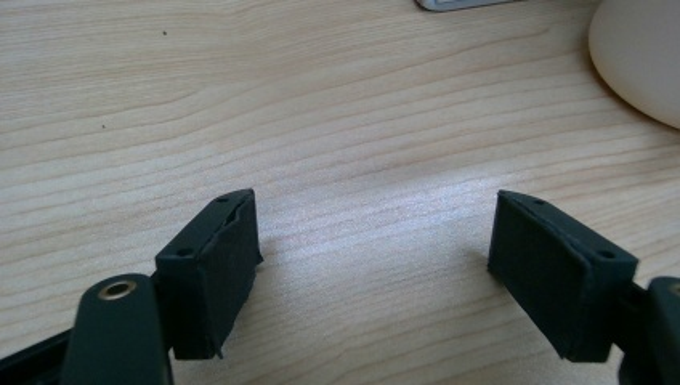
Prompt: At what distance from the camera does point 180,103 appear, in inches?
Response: 5.4 in

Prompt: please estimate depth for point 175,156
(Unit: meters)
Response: 0.124 m

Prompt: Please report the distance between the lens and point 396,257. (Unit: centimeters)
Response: 10.6 cm

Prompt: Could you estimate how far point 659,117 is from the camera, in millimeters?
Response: 126 mm

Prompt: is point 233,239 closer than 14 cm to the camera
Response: yep

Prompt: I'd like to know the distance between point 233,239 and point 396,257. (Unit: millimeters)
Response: 52 mm

